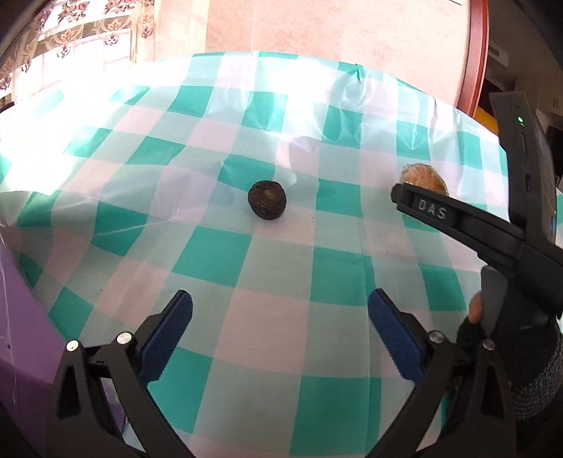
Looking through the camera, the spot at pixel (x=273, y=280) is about 16.7 centimetres away.
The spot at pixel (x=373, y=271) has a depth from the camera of 18.0 centimetres.
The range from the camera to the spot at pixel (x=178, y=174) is 19.2 centimetres.
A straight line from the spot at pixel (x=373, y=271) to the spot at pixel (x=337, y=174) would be 14.2 centimetres long.
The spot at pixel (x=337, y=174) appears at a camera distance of 26.9 centimetres.
